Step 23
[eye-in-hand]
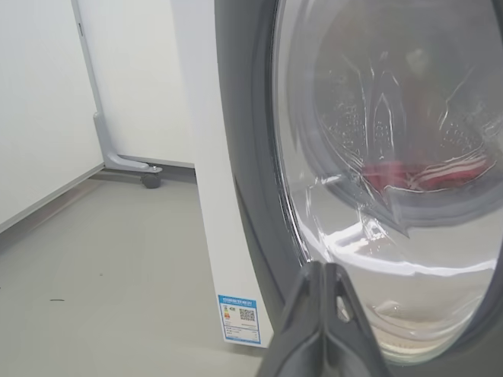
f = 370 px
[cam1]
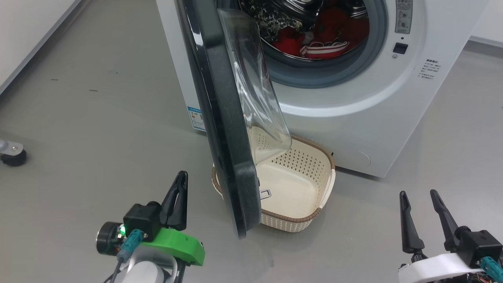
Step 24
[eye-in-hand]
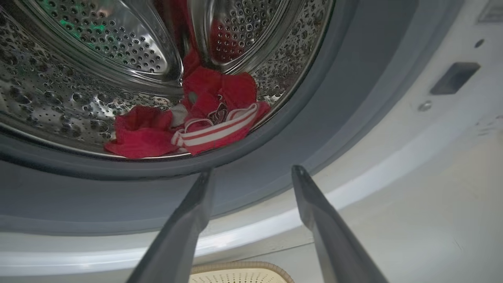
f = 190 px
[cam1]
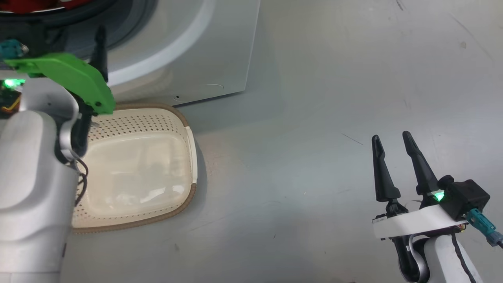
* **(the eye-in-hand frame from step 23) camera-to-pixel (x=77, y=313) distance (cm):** 75.3
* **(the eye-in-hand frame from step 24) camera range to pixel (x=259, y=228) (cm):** 21.0
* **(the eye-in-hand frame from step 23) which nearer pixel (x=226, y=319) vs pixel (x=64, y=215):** pixel (x=226, y=319)
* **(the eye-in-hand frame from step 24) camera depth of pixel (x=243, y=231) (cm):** 21.2
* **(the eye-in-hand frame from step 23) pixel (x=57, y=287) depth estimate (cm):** 82.6
